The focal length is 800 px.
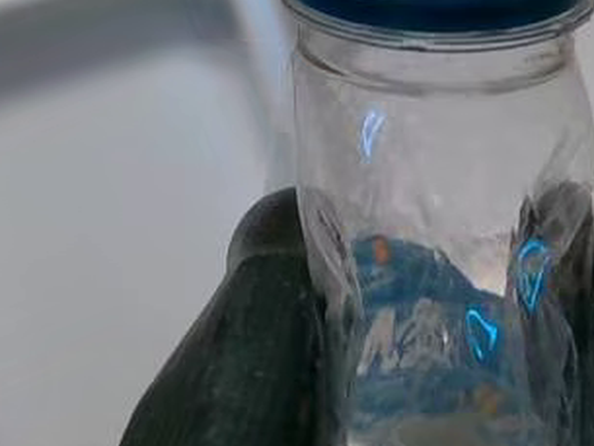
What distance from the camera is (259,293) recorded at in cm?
7.1

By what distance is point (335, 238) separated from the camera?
7.4 centimetres

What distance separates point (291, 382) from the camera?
0.215 ft

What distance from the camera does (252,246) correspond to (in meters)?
0.077

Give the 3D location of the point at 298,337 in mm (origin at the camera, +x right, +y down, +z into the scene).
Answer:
(0, 10, 69)

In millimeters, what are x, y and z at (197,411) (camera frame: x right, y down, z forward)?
(-7, 14, 64)

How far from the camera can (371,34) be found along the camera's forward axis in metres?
0.065

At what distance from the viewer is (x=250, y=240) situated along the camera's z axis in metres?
0.078

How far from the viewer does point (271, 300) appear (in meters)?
0.070

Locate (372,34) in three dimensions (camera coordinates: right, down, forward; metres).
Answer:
(0.006, -0.016, 0.065)

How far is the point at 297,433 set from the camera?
0.064 meters

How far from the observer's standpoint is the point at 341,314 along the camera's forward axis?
0.074m
